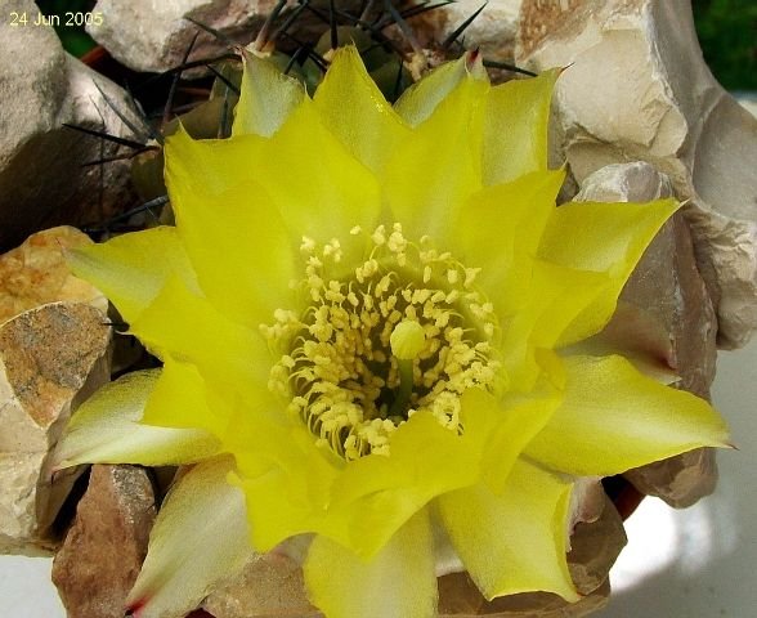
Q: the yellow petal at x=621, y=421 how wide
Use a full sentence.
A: A gripper closing on the yellow petal at x=621, y=421 needs an opening of about 11 mm.
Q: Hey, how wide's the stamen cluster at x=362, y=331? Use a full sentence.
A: The stamen cluster at x=362, y=331 is approximately 25 mm in width.
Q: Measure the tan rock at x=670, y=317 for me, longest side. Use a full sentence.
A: The real-world length of the tan rock at x=670, y=317 comes to approximately 41 mm.
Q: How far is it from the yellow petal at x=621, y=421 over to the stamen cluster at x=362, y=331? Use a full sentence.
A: The vector from the yellow petal at x=621, y=421 to the stamen cluster at x=362, y=331 has a length of 34 mm.
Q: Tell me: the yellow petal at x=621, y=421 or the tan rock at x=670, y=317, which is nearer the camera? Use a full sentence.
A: Depth-wise, of the yellow petal at x=621, y=421 and the tan rock at x=670, y=317, the nearer is the yellow petal.
